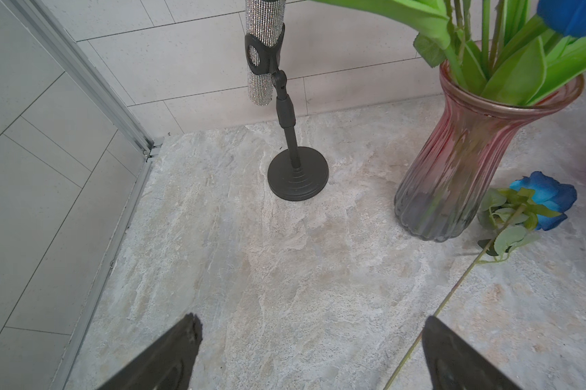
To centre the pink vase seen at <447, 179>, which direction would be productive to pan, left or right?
Right.

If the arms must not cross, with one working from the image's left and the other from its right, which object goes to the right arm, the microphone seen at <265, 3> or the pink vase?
The pink vase.

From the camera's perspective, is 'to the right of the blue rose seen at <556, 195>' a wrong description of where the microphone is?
Yes.

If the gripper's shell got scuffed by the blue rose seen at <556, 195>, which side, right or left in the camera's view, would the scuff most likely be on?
Right.

